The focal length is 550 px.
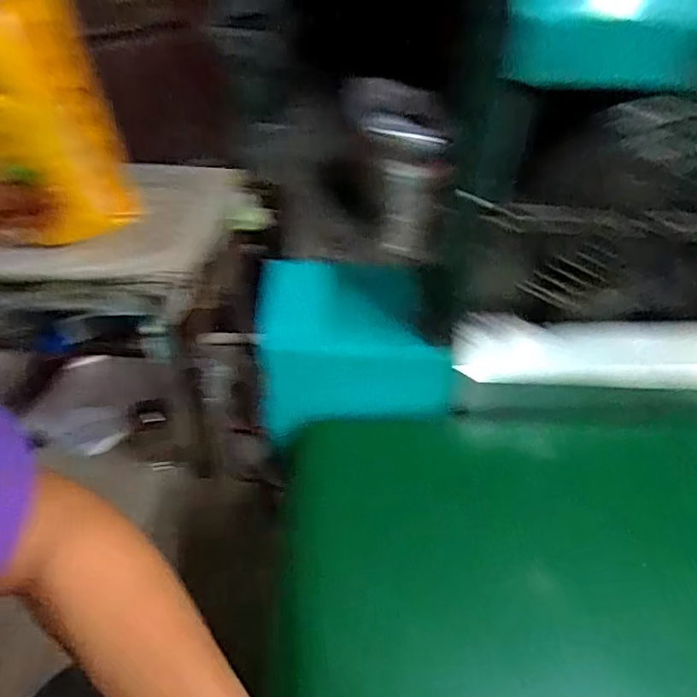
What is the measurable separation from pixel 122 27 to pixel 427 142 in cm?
88.8

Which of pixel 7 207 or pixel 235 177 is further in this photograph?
pixel 235 177

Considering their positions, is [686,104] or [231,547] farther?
[231,547]

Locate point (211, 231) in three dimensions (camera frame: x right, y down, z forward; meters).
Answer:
(-0.245, -0.208, 0.983)

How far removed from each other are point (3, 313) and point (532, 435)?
865 millimetres

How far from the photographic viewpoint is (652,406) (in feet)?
1.59

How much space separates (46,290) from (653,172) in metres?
0.86

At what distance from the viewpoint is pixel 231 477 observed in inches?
47.69

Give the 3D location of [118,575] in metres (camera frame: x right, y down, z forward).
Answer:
(-0.134, 0.132, 0.320)

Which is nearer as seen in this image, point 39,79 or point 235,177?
point 39,79

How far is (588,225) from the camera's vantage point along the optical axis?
0.36 m

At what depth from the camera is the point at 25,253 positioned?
894mm

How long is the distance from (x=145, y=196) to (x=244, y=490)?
0.64 meters

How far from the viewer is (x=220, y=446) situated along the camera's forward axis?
1.19m

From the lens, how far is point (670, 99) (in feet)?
0.96

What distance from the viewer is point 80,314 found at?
904 mm

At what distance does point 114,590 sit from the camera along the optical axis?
12.35 inches

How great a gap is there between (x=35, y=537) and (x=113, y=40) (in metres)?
1.52

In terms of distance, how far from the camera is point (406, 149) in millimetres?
1744

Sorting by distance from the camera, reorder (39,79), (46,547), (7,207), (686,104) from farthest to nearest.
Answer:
(7,207) → (39,79) → (46,547) → (686,104)

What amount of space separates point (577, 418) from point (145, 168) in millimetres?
942

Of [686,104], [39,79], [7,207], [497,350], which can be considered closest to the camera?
[686,104]

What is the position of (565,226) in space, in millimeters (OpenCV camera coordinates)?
(142, -80, 361)
